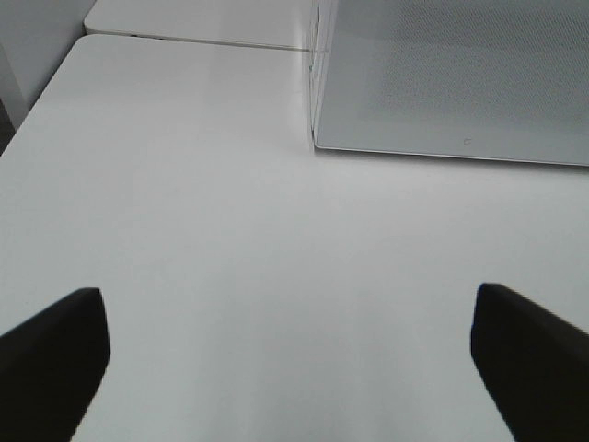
> How much extra depth does the spot at pixel (256, 133) have over the spot at pixel (438, 403)? Tell me briefly.
Just about 20.2cm.
> The spot at pixel (256, 133) from the spot at pixel (438, 403), distance? Tell me briefly.
Just about 35.0cm.
> What is the distance between the camera and the spot at pixel (328, 260)? Tell me briefly.
Roughly 43.7cm from the viewpoint.
> How far away does the spot at pixel (86, 261) sit from the point where this was shot? Tell me briefly.
It's 42.1cm away.
> Which is farther away in this picture, the spot at pixel (139, 150) or the spot at pixel (263, 295)? Tell me briefly.
The spot at pixel (139, 150).
> What's the camera depth reading for the spot at pixel (210, 289)? Tell me briefly.
It's 40.8cm away.
> Can you measure the spot at pixel (263, 295) to the spot at pixel (210, 289)? Tell me briefly.
Roughly 4.8cm in a straight line.
> Straight-line distance, the spot at pixel (139, 150) to the spot at pixel (86, 261)? Tell me briefly.
It's about 15.4cm.
